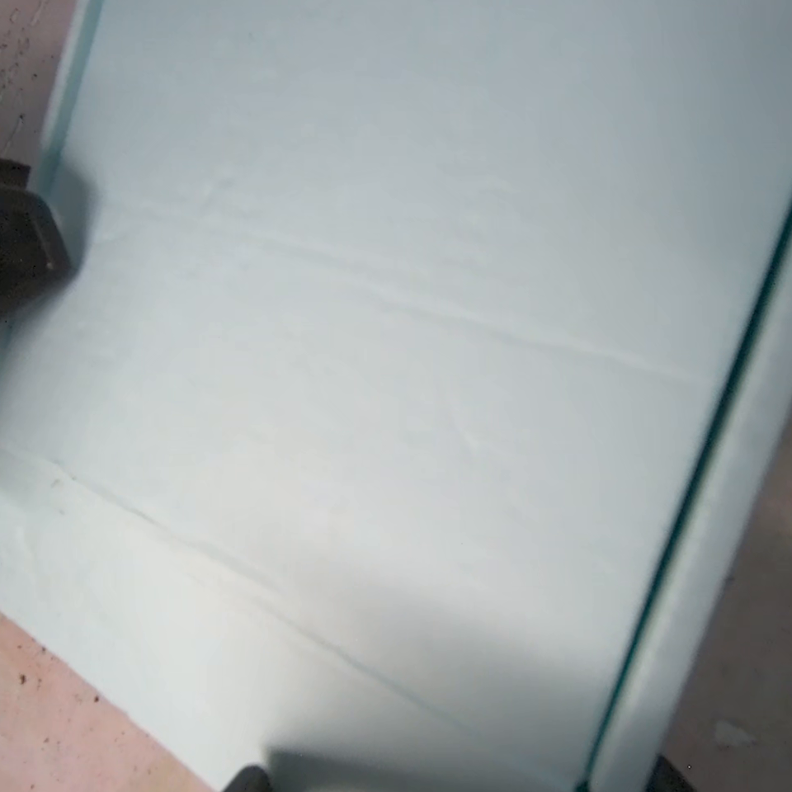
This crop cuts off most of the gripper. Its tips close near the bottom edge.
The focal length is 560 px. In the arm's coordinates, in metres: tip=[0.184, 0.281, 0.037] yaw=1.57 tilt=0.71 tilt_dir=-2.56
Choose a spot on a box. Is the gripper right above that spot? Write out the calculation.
Box: pixel (413, 295)
Where the gripper would land: (440, 789)
Gap right in the image ≈ 0.006 m, ignoring height (the point only appears left of the landing spot because of the viewpoint)
Gap up in the image ≈ 0.073 m
Image right, in the arm's axes = (cos(yaw), sin(yaw)) = (cos(1.57), sin(1.57)) = (0.001, 1.000)
Image up, in the arm's axes = (-sin(yaw), cos(yaw)) = (-1.000, 0.001)
Move = gap right × image right + gap up × image up = 0.006 × (0.001, 1.000) + 0.073 × (-1.000, 0.001) = (-0.073, 0.006) m
Goal = tip + move = (0.184, 0.281) + (-0.073, 0.006) = (0.111, 0.287) m
Length of the move = √((-0.073)² + 0.006²) = 0.073 m
Lined up (within 0.02 m)? 0.073 ≥ 0.02, so no
